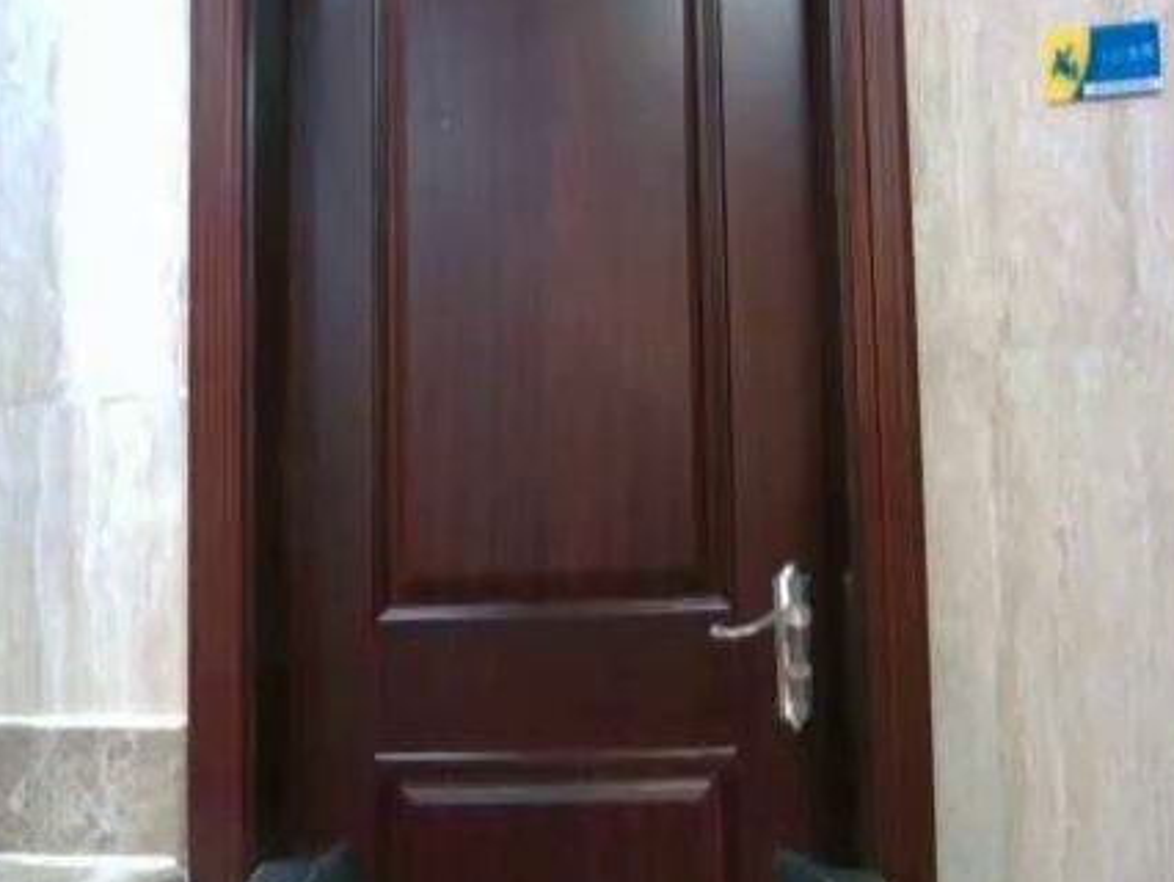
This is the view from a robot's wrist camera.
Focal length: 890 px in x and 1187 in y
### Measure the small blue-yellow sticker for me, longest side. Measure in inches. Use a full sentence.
The span of the small blue-yellow sticker along its longest direction is 4.9 in.

